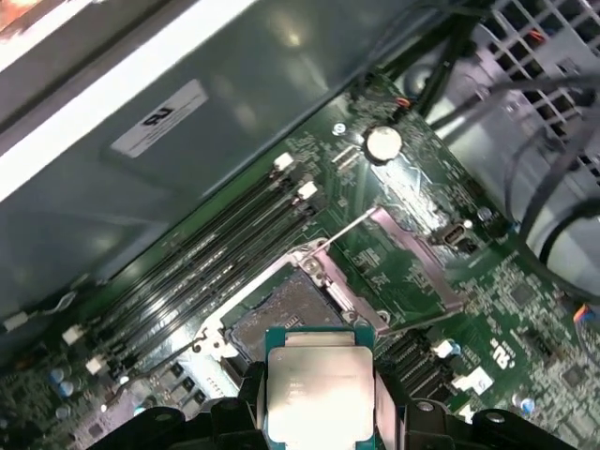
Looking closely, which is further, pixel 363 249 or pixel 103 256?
pixel 363 249

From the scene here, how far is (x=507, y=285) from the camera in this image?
0.22m

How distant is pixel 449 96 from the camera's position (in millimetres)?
243

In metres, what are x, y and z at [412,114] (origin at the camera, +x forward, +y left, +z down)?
(0.225, -0.069, -0.070)

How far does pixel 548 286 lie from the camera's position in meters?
0.22

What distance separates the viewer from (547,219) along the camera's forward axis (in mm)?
239

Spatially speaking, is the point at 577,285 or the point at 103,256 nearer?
the point at 103,256

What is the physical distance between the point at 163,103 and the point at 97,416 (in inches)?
7.85

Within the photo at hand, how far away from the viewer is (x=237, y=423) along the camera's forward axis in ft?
0.34

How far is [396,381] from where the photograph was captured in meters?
0.13

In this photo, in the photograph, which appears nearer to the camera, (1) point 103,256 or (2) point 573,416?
(1) point 103,256

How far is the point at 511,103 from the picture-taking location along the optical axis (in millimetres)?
239

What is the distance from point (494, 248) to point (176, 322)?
0.20 meters

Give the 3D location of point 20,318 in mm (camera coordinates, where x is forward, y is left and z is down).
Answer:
(174, 132, 42)

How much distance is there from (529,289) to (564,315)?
0.090ft

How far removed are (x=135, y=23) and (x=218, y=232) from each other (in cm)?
15.5

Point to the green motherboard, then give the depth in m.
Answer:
(497,308), 0.223 m

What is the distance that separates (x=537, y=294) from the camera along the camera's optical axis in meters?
0.22
